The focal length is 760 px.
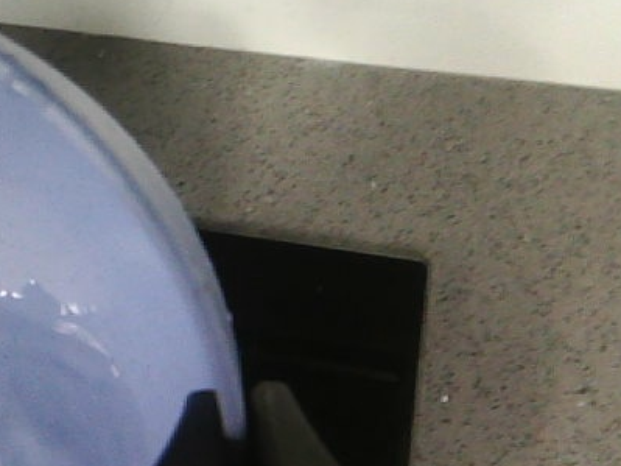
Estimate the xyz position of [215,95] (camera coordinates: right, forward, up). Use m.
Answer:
(-0.051, 0.408, 0.074)

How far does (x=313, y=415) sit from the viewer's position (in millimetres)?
340

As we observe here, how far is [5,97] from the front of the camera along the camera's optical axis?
12.7cm

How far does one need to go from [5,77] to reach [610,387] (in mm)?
309

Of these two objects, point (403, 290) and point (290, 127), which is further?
point (290, 127)

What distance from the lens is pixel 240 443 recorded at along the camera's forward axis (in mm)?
101

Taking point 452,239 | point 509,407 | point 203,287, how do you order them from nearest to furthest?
1. point 203,287
2. point 509,407
3. point 452,239

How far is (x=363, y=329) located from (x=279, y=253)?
54 millimetres

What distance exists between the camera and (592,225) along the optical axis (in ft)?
1.259

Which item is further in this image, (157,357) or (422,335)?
(422,335)

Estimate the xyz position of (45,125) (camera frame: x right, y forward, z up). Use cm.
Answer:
(-4.5, 12.6, 1.8)

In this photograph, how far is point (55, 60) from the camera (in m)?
0.411

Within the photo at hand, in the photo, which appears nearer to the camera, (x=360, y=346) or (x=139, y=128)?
(x=360, y=346)

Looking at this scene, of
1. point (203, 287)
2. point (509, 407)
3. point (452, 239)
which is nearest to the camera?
point (203, 287)

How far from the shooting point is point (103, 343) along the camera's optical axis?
0.150 meters

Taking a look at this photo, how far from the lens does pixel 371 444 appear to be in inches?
13.24

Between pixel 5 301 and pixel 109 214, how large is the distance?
0.159 ft

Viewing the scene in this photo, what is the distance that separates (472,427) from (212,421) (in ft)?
0.878

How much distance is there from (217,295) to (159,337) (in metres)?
0.015

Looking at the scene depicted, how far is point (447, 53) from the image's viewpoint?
414 mm

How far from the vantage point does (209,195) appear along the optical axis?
1.267 feet

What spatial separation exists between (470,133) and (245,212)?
0.123m

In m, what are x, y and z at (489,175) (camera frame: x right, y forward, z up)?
(0.089, 0.393, 0.029)
